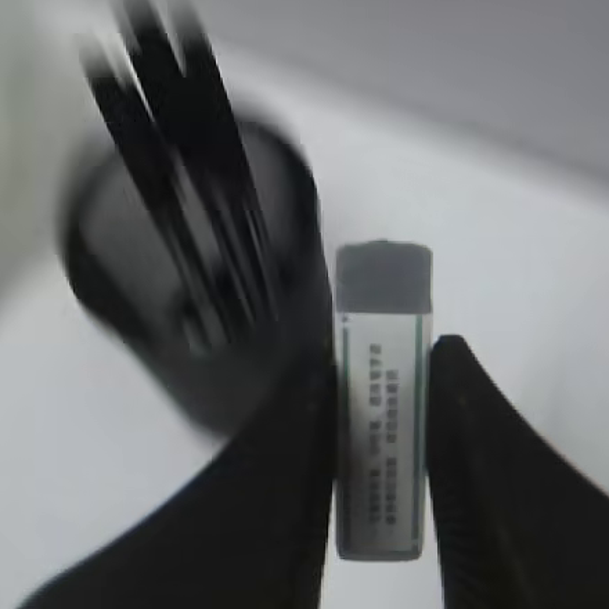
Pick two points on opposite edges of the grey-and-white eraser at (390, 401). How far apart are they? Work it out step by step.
Actual size ~ 1.3 cm
Edges: (341, 401), (425, 401)
Size in pixels = 425 - 341 = 84 px
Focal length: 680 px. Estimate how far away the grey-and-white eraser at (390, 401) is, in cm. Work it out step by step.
Distance from the camera = focal length * actual size / size in pixels = 680 * 1.3 / 84 = 10.5 cm
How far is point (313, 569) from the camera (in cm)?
8.7
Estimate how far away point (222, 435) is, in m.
0.253
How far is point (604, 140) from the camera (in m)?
0.322
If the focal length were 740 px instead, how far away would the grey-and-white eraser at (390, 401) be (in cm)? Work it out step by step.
Distance from the camera = focal length * actual size / size in pixels = 740 * 1.3 / 84 = 11.5 cm
